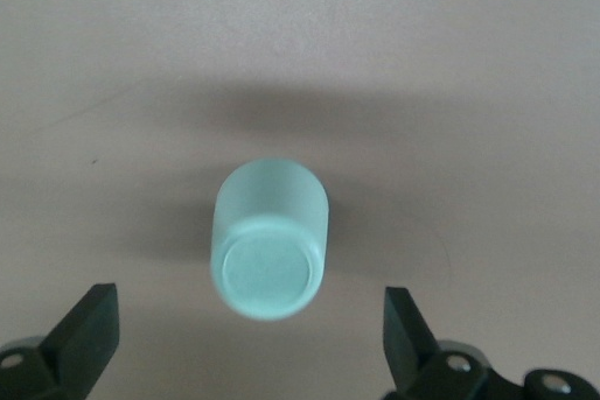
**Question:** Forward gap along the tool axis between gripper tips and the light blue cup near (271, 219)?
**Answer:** 6 centimeters

